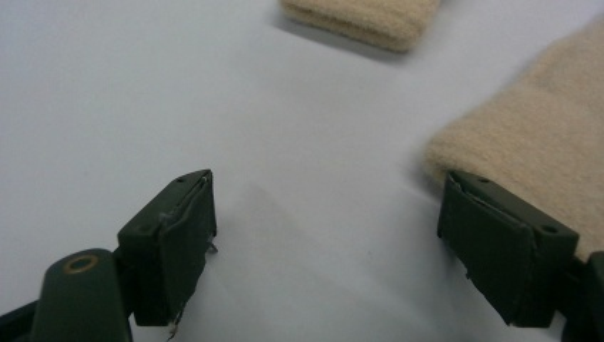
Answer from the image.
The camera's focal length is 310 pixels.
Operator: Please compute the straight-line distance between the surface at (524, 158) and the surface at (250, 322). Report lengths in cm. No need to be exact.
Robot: About 10 cm, straight-line.
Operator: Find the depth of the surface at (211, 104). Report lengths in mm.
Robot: The camera is 132 mm from the surface at (211, 104).
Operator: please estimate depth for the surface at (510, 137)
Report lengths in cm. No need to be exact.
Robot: That's 10 cm.
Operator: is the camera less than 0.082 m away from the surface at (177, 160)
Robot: no
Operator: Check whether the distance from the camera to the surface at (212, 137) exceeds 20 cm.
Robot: no
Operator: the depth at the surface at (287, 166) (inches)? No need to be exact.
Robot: The camera is 5 in from the surface at (287, 166).
